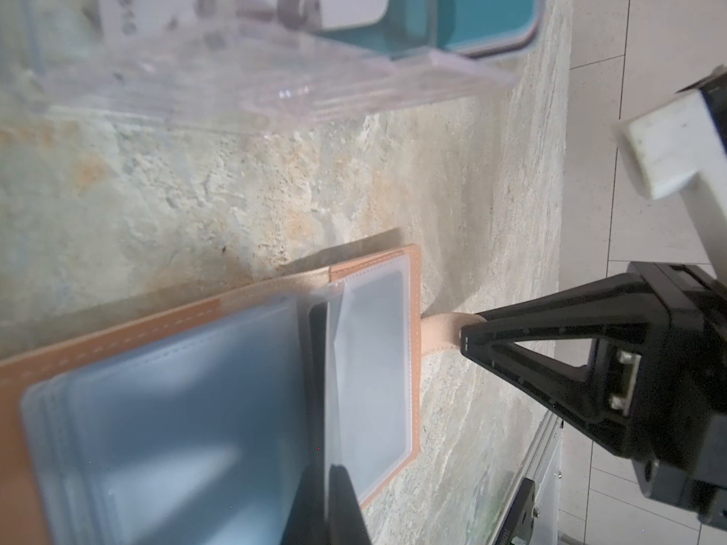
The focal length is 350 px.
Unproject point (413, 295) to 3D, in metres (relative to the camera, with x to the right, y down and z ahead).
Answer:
(0.022, 0.011, 0.173)

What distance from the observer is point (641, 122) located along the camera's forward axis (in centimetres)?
14.7

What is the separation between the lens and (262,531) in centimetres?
10.6

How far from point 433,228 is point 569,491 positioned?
0.674 meters

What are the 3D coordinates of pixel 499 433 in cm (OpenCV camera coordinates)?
(11.9, 13.5, 33.1)

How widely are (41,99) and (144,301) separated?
1.65 inches

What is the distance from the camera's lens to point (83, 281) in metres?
0.067

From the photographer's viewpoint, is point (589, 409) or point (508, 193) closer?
point (589, 409)

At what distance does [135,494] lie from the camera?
7.4 centimetres

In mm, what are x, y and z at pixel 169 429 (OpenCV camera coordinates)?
(-47, 36, 80)

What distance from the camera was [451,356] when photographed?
0.231 m

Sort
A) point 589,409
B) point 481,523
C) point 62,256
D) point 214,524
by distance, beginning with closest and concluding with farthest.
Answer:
point 62,256 < point 214,524 < point 589,409 < point 481,523

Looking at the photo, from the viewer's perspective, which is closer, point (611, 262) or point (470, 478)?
point (470, 478)

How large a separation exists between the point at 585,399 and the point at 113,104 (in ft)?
0.661

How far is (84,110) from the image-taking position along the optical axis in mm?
65

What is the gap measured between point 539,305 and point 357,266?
10.0 centimetres

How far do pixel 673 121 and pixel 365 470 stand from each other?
0.573 feet

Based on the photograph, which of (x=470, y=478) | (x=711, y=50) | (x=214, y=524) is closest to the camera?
(x=214, y=524)

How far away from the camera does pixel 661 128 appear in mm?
146

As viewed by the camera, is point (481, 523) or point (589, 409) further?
point (481, 523)

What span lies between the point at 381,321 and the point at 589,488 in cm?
68.9

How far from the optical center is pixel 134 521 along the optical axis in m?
0.075

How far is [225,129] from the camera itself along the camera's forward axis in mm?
91
